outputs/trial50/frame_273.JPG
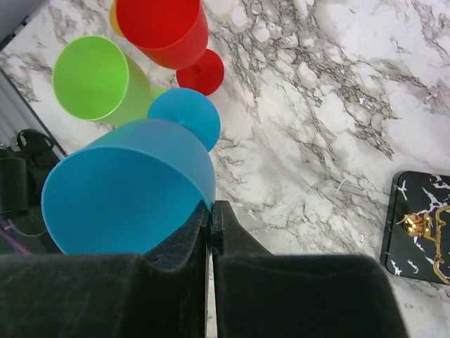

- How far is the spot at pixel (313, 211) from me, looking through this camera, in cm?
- It's about 39.5 cm away.
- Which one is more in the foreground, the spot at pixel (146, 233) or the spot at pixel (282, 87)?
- The spot at pixel (146, 233), it seems.
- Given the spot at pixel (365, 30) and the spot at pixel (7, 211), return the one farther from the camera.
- The spot at pixel (365, 30), it's more distant.
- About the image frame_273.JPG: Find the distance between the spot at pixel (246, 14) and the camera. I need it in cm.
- Roughly 41.0 cm.
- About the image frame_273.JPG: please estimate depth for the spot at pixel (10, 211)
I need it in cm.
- That's 33.1 cm.
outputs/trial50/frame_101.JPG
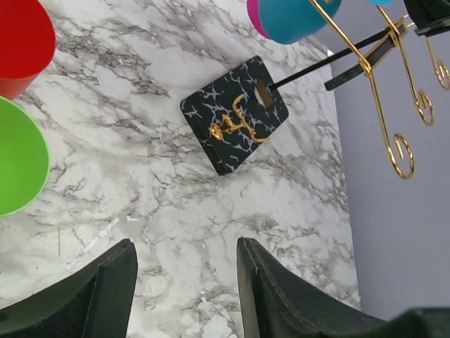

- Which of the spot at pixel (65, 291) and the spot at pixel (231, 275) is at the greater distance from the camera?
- Farther: the spot at pixel (231, 275)
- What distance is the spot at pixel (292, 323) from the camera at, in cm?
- 6.7 cm.
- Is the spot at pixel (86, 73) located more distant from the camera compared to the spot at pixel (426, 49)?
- No.
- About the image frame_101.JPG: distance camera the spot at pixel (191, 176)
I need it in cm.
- Maybe 58.1 cm.
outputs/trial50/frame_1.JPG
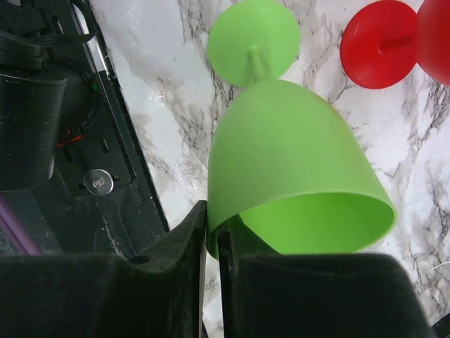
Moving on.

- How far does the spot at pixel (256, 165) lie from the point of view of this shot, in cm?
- Around 11.2 cm.
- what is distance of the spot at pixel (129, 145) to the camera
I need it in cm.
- Depth: 27.9 cm.
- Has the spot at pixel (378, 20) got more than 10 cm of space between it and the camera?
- Yes.
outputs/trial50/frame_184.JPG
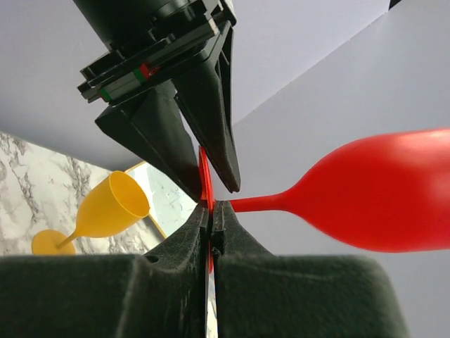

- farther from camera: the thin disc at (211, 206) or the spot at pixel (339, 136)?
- My answer is the spot at pixel (339, 136).
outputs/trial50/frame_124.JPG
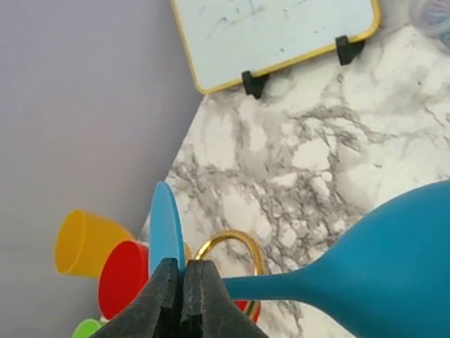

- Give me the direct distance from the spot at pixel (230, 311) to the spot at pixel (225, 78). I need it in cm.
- Best guess: 62.0 cm.
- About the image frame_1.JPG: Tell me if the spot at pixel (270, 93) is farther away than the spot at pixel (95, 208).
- No.
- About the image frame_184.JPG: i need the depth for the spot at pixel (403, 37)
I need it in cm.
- It's roughly 80.9 cm from the lens.
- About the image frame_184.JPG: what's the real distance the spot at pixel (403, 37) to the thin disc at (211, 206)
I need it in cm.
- Estimated: 95.3 cm.
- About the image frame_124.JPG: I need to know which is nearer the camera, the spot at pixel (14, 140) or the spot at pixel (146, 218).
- The spot at pixel (14, 140).
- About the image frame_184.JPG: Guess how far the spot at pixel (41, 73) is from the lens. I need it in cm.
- 48.1 cm.
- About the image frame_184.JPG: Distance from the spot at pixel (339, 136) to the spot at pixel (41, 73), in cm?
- The distance is about 74.2 cm.
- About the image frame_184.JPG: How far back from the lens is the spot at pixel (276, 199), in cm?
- Roughly 17.4 cm from the viewpoint.
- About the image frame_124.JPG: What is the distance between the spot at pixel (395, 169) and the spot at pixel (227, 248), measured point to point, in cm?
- It comes to 24.0 cm.
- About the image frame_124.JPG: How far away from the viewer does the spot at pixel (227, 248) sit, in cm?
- Its depth is about 63.9 cm.
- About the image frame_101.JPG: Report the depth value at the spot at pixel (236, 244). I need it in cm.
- 61.7 cm from the camera.
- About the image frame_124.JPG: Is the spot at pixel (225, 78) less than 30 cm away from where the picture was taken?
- No.
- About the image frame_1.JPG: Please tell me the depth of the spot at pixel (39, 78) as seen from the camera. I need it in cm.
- That's 14.5 cm.
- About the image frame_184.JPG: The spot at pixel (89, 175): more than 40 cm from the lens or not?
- Yes.
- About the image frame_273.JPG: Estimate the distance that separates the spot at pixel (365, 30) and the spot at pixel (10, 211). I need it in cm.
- Close to 52.1 cm.
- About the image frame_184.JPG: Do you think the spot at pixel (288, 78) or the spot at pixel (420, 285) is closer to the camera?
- Looks like the spot at pixel (420, 285).
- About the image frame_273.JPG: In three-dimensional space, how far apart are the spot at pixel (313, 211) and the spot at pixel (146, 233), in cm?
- ~28.1 cm
